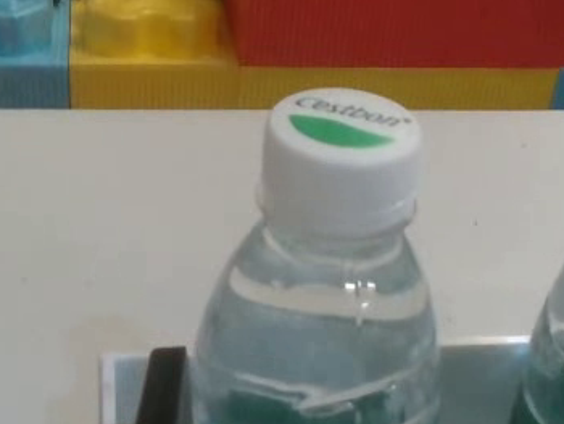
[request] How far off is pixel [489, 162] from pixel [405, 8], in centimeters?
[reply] 32.5 centimeters
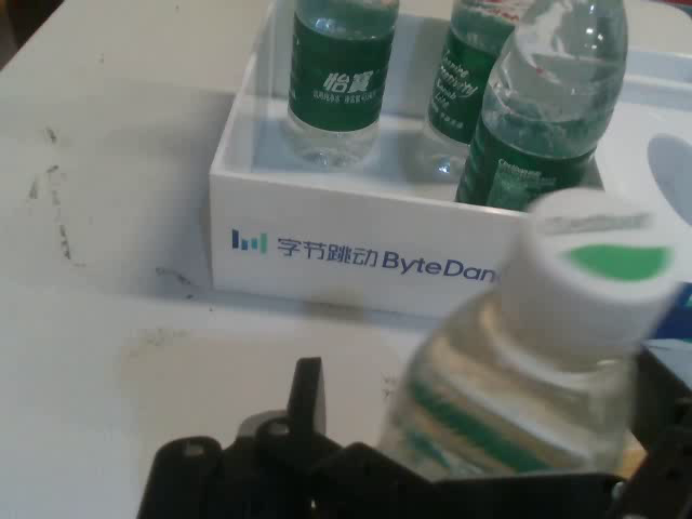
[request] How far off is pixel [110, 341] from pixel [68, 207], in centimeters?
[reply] 10.3 centimeters
